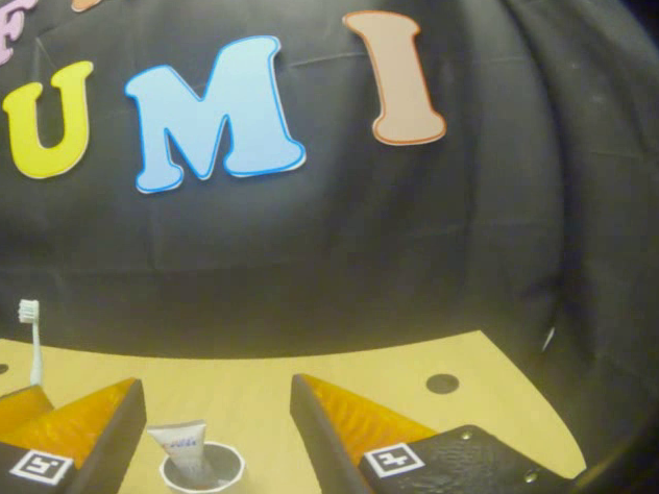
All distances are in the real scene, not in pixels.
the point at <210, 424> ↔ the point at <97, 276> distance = 48 centimetres
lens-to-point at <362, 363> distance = 53 centimetres
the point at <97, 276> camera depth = 61 centimetres
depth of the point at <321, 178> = 59 centimetres
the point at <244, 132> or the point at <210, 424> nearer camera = The point at <210, 424>
